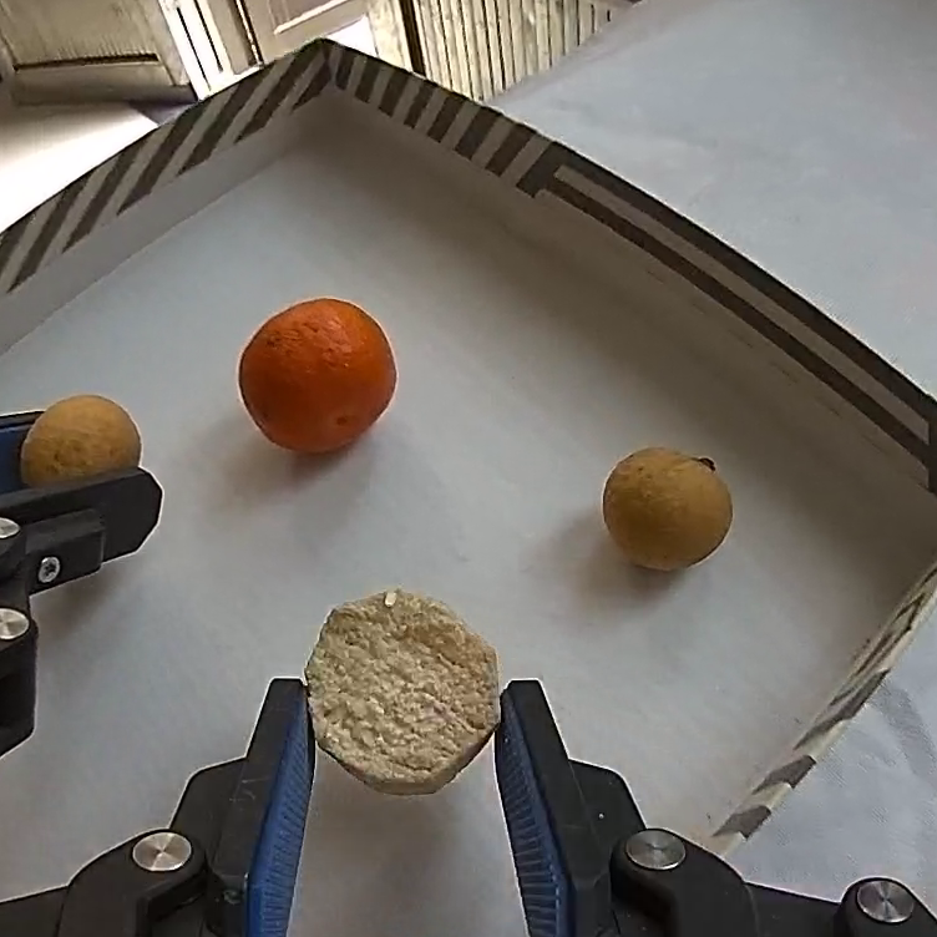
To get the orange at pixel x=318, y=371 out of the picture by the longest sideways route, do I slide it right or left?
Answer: right
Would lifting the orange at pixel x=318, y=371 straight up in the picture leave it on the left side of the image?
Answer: yes
